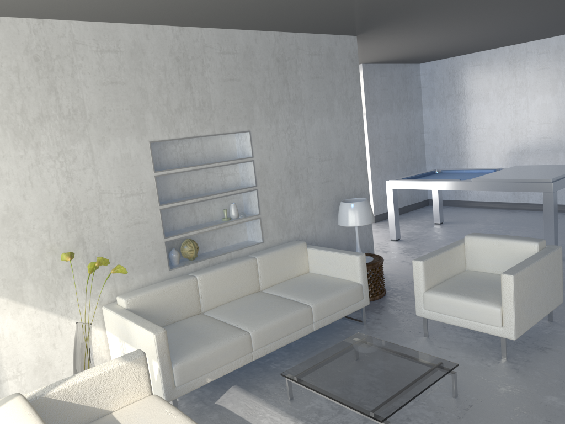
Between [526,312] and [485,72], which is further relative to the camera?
[485,72]

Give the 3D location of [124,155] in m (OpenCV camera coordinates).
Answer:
(-1.12, -0.40, 3.47)

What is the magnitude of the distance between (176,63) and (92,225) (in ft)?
4.44

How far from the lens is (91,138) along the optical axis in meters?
3.31

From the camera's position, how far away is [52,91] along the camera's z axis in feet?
10.3

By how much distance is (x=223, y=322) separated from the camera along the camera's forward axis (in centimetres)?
345

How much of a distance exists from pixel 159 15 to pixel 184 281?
1.86 m

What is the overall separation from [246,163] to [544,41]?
5.23 meters

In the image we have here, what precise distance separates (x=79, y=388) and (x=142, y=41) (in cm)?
238

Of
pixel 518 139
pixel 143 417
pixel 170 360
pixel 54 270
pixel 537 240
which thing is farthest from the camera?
pixel 518 139

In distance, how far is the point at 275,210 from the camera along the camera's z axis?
4.41 meters

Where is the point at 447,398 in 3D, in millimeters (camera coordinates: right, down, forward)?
(970, 1093, 2873)

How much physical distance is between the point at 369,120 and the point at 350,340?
198 inches

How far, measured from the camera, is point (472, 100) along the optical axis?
7909 millimetres

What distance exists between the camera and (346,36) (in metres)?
4.88

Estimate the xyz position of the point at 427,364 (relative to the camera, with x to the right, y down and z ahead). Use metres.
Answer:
(0.86, 0.90, 2.91)

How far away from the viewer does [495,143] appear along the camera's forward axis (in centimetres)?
776

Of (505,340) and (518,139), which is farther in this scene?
(518,139)

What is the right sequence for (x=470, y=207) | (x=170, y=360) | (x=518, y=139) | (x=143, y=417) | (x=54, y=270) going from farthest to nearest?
(x=470, y=207) > (x=518, y=139) > (x=54, y=270) > (x=170, y=360) > (x=143, y=417)

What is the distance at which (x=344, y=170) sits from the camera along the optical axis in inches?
196

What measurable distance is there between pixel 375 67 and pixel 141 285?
5587 millimetres

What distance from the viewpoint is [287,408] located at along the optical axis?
2.96m

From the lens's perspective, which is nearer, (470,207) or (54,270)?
(54,270)
